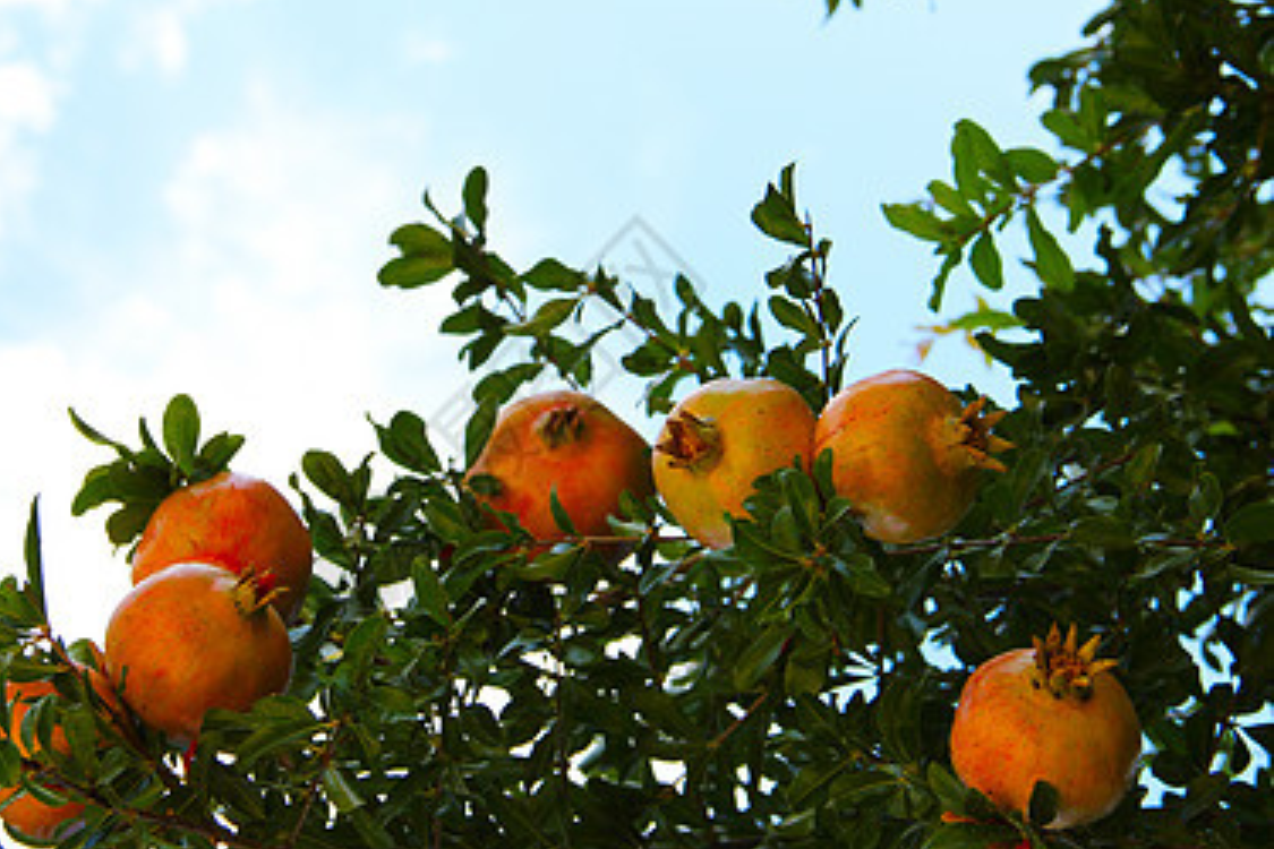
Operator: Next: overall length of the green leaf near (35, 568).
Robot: Roughly 5.9cm.
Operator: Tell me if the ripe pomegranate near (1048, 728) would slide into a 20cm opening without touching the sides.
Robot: yes
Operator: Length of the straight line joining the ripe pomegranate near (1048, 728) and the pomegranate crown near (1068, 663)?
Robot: Around 3.2cm, point to point.
